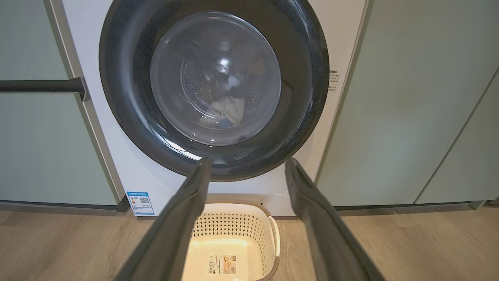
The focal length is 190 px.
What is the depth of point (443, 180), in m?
0.634
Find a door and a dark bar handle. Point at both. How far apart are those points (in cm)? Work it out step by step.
Door: pixel (307, 77), depth ≈ 39.4 cm
Dark bar handle: pixel (39, 85), depth ≈ 42.2 cm
Gap in the image plane ≈ 61.3 cm
Depth gap = 42.2 - 39.4 = 2.8 cm
Distance = sqrt(gap in the image plane^2 + depth gap^2) = sqrt(61.3^2 + 2.8^2) = 61.4 cm
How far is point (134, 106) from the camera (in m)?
0.430
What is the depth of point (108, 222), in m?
0.674
